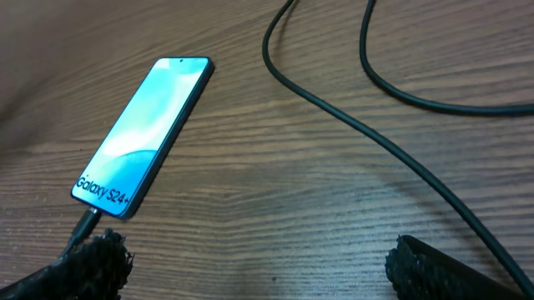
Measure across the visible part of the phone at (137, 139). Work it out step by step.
True span ≈ 15.6 cm
Edge pixels: (98, 209), (184, 57)
Span in pixels = √((184 − 98)² + (209 − 57)²) = 175 px
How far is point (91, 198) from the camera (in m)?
0.21
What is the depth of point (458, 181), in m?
0.14
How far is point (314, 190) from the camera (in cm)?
16.3
